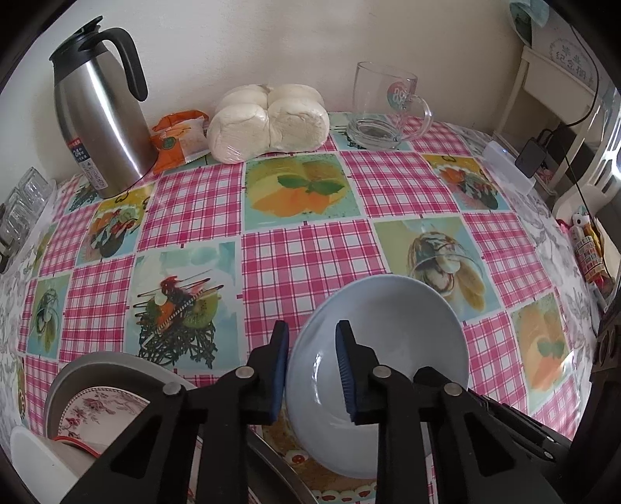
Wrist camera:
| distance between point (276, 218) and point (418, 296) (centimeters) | 14.8 |
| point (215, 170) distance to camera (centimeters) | 26.6 |
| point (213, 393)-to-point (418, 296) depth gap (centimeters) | 7.7 |
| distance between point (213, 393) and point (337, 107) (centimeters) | 47.9 |
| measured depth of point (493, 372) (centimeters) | 15.2 |
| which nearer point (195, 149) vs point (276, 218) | point (276, 218) |
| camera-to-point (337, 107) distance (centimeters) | 38.3 |
